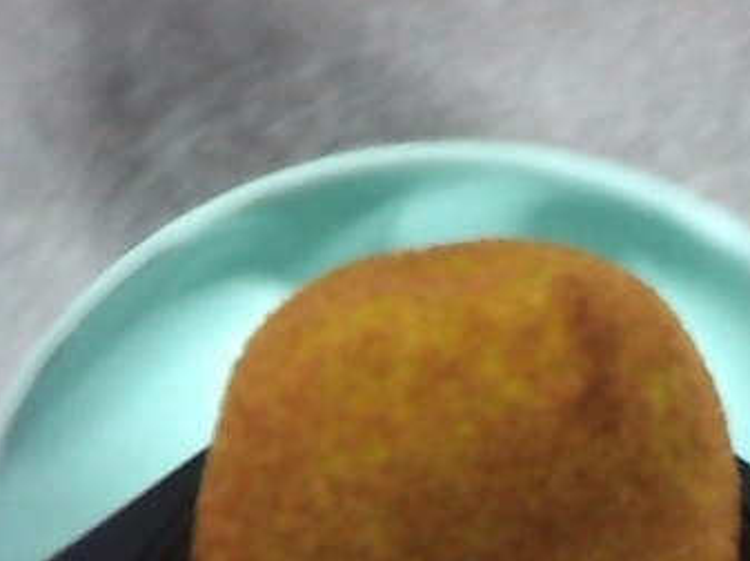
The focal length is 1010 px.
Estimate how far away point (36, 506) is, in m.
0.129
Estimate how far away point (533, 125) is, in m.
0.169
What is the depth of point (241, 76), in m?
0.169
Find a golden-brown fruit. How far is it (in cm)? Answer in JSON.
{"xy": [472, 502], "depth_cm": 8.4}
